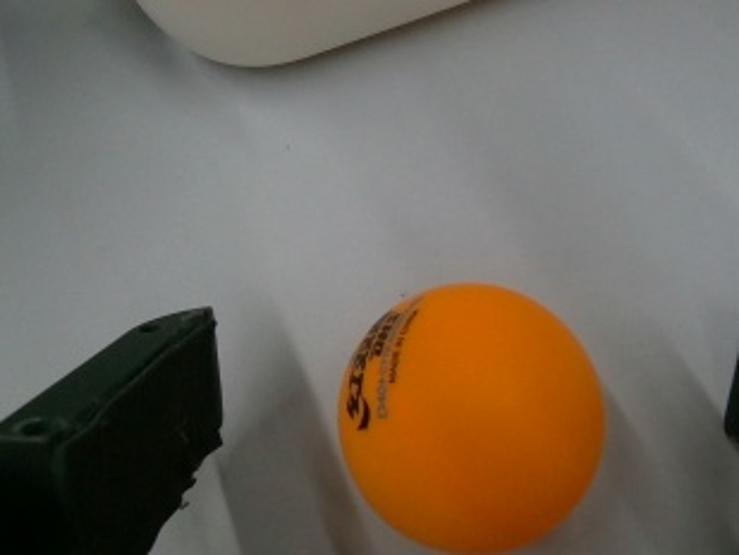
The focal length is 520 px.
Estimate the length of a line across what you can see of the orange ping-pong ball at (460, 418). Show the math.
Physical span ≈ 3.8 cm
Opposite edges: (338, 418), (603, 418)
Apparent span = 603 - 338 = 265 px
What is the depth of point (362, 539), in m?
0.093
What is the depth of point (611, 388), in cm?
10.3
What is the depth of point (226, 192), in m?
0.128
